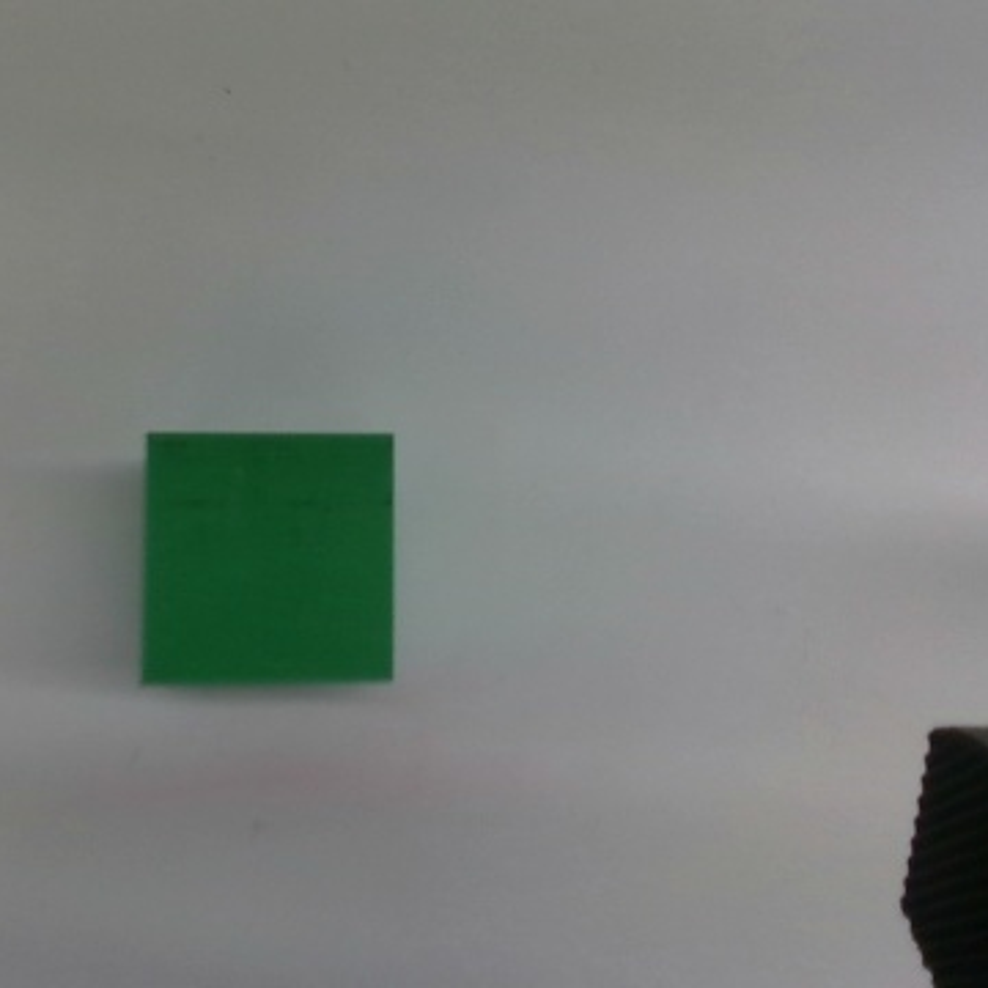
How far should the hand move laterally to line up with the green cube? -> Compared with the fingertips, the green cube sits off to the side by 2.5 cm to the left.
